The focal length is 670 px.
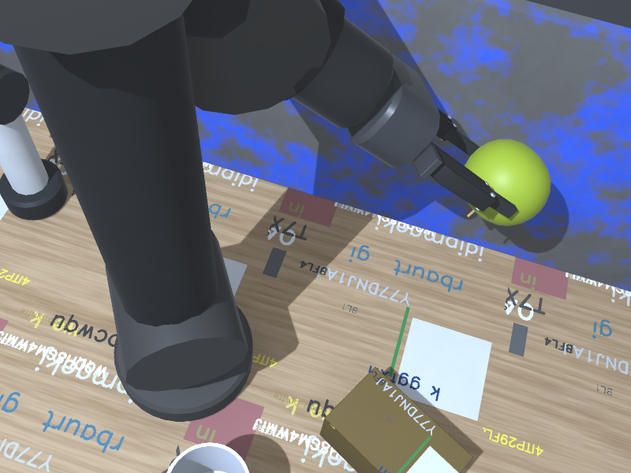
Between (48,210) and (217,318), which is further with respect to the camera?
(48,210)

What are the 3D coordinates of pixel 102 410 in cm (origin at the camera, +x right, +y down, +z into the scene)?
(-22.1, 18.1, 69.7)

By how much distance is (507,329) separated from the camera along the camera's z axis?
782 mm

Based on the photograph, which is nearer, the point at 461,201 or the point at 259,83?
the point at 259,83

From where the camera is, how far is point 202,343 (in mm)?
565

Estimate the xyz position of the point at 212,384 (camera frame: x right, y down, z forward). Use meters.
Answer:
(-0.105, 0.151, 0.685)

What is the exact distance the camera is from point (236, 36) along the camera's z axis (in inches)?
16.46

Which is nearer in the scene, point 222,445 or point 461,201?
point 222,445

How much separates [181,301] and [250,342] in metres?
0.196

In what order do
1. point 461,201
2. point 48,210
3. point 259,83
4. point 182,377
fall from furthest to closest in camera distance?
point 461,201, point 48,210, point 182,377, point 259,83

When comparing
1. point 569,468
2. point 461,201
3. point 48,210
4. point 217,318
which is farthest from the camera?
point 461,201

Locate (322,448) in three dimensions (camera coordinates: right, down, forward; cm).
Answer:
(0.7, 22.0, 69.4)

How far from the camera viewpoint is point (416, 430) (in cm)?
64.8

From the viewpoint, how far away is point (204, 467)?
0.651 meters

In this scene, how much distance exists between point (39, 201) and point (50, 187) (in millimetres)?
22

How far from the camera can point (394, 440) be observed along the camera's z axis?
64.2cm

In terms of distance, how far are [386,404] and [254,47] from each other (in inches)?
15.04

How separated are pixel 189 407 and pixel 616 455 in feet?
1.484

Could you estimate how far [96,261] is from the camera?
30.95 inches

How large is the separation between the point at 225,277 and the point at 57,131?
28.9cm

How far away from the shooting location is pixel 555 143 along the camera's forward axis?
0.749m

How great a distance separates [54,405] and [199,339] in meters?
0.241

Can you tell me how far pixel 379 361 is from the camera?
74.9cm
